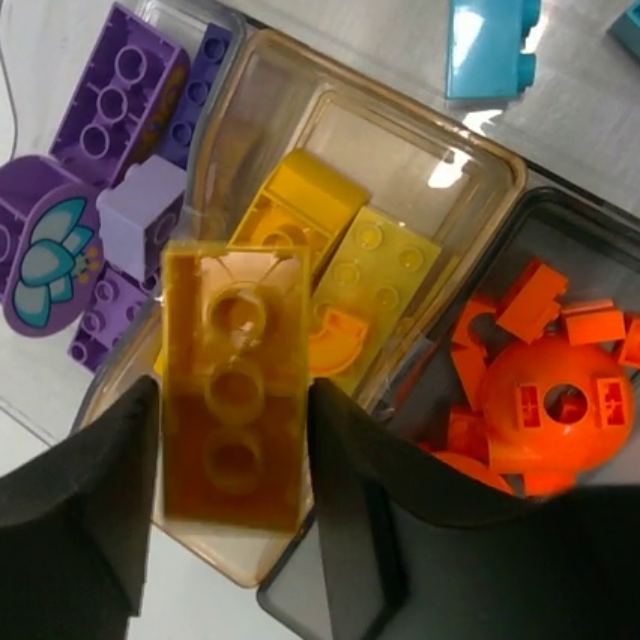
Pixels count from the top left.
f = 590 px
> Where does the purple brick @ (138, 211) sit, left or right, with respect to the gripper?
Should be left.
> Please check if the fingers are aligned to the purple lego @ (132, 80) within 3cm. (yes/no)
no
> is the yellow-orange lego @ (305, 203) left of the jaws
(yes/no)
no
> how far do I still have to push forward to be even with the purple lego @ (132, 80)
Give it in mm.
Around 122mm to go.
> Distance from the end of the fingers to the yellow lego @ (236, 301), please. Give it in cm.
2.9cm, roughly.
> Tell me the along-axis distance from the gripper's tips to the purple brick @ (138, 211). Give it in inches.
Roughly 2.9in ahead of the tips.
